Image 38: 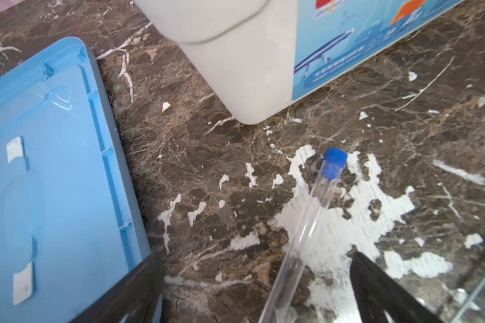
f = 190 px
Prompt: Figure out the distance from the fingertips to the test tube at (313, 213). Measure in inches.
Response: 2.7 inches

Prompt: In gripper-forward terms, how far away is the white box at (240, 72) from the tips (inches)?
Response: 1.8 inches

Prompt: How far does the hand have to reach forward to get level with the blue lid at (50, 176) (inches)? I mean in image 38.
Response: 4.3 inches

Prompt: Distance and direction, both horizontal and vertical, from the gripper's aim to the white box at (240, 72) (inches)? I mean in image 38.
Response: Left 0.2 inches / up 3.1 inches

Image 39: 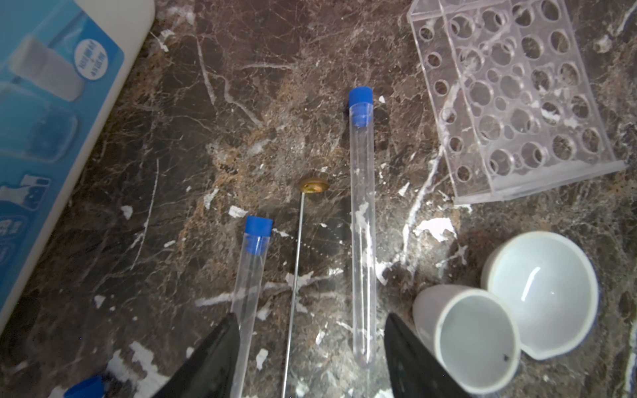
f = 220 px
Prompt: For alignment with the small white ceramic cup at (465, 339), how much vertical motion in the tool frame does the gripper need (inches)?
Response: Down 1.4 inches

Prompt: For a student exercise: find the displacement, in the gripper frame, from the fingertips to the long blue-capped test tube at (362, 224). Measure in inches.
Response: Right 1.4 inches / up 0.3 inches / forward 2.4 inches

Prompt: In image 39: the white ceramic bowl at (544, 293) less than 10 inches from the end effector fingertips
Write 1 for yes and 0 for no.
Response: 1

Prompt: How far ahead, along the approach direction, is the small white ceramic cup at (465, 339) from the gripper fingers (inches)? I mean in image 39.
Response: 0.7 inches

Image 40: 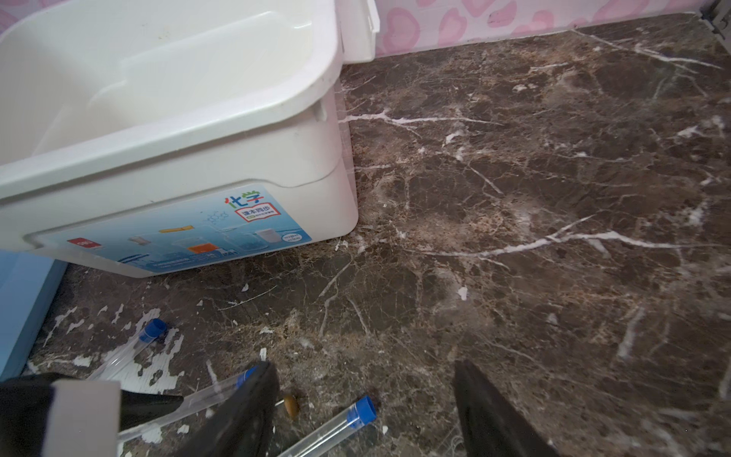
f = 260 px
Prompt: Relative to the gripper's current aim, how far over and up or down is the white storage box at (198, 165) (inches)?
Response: Left 3.6 inches / up 2.1 inches

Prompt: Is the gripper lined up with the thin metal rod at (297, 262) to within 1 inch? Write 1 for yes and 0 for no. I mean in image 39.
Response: 1

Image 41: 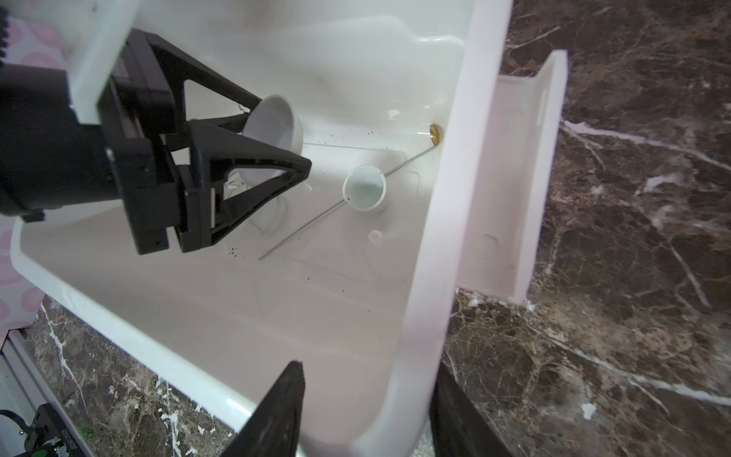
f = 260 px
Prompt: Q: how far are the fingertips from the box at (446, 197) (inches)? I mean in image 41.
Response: 2.7 inches

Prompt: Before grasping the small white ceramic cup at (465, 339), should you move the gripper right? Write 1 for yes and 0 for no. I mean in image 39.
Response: 1

